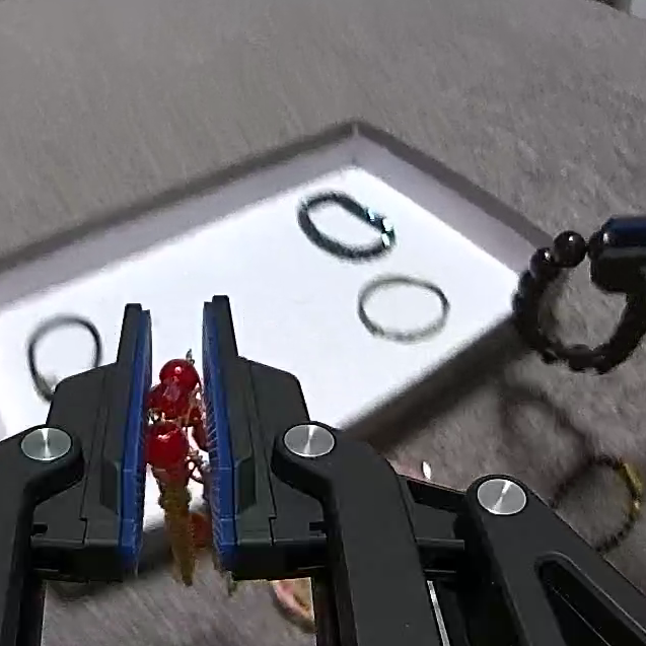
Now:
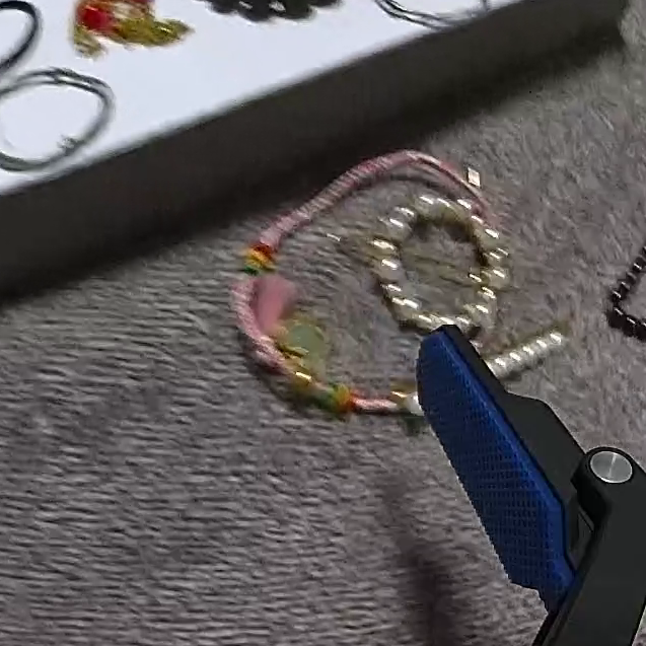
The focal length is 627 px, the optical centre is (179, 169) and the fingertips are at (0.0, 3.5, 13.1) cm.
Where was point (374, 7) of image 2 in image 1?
[359, 327]
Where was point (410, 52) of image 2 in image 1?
[382, 404]
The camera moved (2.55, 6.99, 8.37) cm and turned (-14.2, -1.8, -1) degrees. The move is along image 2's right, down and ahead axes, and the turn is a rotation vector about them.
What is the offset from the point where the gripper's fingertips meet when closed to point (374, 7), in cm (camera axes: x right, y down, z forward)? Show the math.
In image 1: (359, 327)
Lens distortion: too large to triangulate
Depth ~ 23.5 cm
Right of the camera ~ 7.8 cm
Down from the camera ~ -6.5 cm
From the fingertips = (right, down, depth) - fingertips = (7.8, -6.5, 23.5) - (0.0, 3.5, 13.1) = (7.8, -10.0, 10.4) cm
Would closing now pinch that exact spot? no
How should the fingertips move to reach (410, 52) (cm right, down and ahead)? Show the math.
In image 1: (382, 404)
Lens distortion: too large to triangulate
Depth ~ 16.1 cm
Right of the camera ~ 6.3 cm
Down from the camera ~ -3.2 cm
From the fingertips = (right, down, depth) - fingertips = (6.3, -3.2, 16.1) - (0.0, 3.5, 13.1) = (6.3, -6.7, 3.0) cm
Would closing now pinch that exact spot? no
